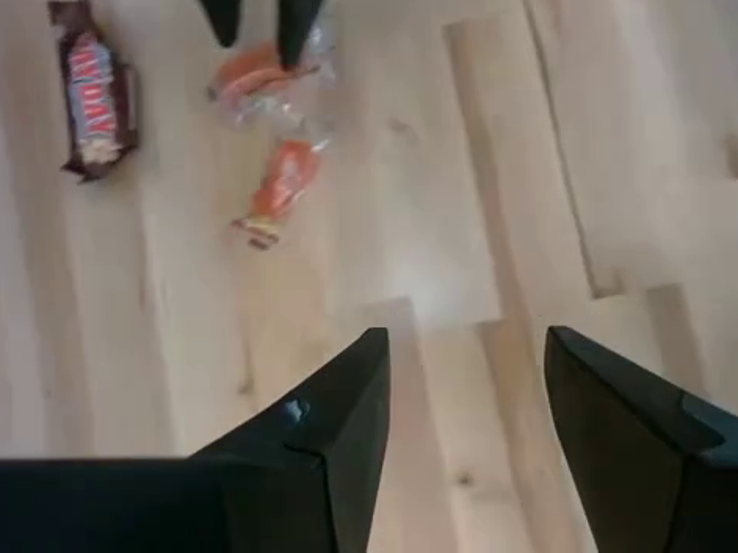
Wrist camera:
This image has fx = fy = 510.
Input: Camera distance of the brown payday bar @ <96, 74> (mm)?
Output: Roughly 257 mm
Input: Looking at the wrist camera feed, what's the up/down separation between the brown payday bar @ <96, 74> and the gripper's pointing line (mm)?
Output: 57 mm up
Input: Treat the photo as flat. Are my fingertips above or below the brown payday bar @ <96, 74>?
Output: Below
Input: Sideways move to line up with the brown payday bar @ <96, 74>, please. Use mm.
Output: 181 mm to the left
